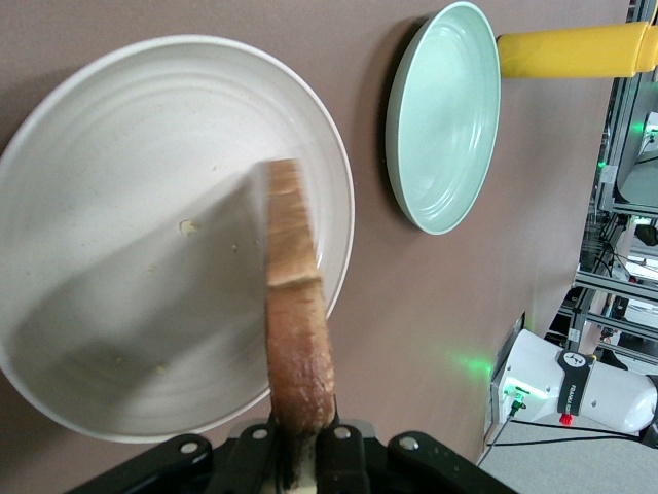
Prompt: Tell me the distance between the camera and the beige plate near column 124, row 258. Use inches. Roughly is fine. Tell me briefly.
Response: Looks like 7 inches.

Prompt: Would the point at column 538, row 374 be more than 20 inches from the camera in this shot?
Response: Yes.

Prompt: Need to know the nearer one: the mint-green plate near column 442, row 114 or the brown-crusted bread slice near column 299, row 341. Answer in a sentence.
Response: It's the brown-crusted bread slice.

Prompt: Figure out whether the point at column 556, row 100 or the point at column 353, row 442 is nearer the camera. Tell me briefly.
Response: Going with the point at column 353, row 442.

